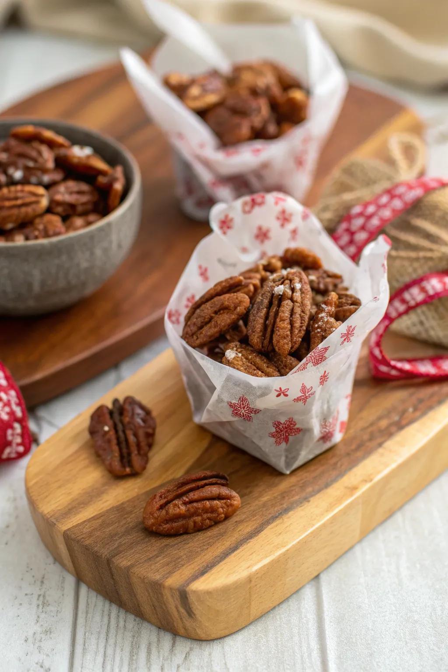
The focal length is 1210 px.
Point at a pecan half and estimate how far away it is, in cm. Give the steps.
Position in the image: (190, 504)
Endpoints: (143, 519), (233, 491)
Apparent span = sqrt((233 - 143)^2 + (519 - 491)^2) = 94 px
Real span ≈ 3.1 cm
Distance = focal length * real span / apparent span = 1210 * 3.1 / 94 = 39.9 cm
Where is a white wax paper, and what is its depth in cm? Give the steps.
Position in the image: (317, 378)
Endpoints: (273, 192), (279, 470)
Apparent span = sqrt((279 - 273)^2 + (470 - 192)^2) = 278 px
Real span ≈ 9.7 cm
Distance = focal length * real span / apparent span = 1210 * 9.7 / 278 = 42.2 cm
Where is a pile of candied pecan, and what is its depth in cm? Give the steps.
Position in the image: (269, 313)
Endpoints: (187, 343), (346, 288)
Apparent span = sqrt((346 - 187)^2 + (343 - 288)^2) = 168 px
Real span ≈ 5.7 cm
Distance = focal length * real span / apparent span = 1210 * 5.7 / 168 = 41.1 cm
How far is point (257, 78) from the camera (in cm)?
54.9
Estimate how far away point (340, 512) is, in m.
0.407
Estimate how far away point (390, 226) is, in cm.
48.4
